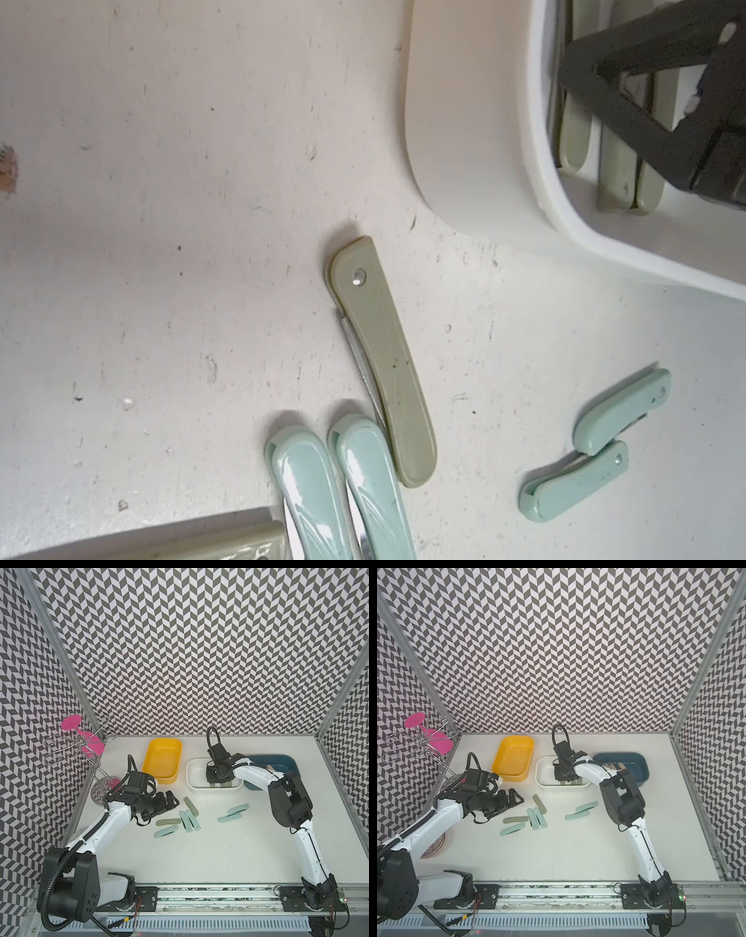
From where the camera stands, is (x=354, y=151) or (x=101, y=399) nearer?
(x=101, y=399)

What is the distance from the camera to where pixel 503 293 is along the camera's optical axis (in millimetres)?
265

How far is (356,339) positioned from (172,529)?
0.095 meters

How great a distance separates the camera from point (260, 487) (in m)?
0.177

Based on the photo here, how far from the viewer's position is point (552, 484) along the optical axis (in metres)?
0.288

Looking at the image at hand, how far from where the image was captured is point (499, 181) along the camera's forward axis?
18.1 centimetres

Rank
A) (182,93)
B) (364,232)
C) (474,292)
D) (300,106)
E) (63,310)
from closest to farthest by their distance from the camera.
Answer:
(63,310) < (182,93) < (300,106) < (364,232) < (474,292)

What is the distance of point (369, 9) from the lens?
0.205 metres

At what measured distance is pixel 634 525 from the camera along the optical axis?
37.3 centimetres

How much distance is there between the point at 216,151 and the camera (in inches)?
6.54

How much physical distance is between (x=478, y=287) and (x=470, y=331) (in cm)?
1.9

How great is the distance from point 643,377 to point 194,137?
324 mm

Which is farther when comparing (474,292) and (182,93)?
(474,292)

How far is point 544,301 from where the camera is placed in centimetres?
28.8

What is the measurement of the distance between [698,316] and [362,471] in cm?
31.8

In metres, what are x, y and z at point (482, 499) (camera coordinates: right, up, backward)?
(0.055, -0.107, -0.261)

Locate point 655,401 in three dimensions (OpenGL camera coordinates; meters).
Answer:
(0.181, -0.077, -0.359)

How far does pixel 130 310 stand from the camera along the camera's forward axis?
0.483 feet

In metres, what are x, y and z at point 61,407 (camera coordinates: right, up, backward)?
(-0.091, -0.035, -0.133)

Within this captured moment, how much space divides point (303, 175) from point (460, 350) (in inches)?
4.32

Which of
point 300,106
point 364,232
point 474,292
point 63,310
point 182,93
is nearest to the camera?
point 63,310

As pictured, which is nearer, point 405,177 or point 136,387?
point 136,387
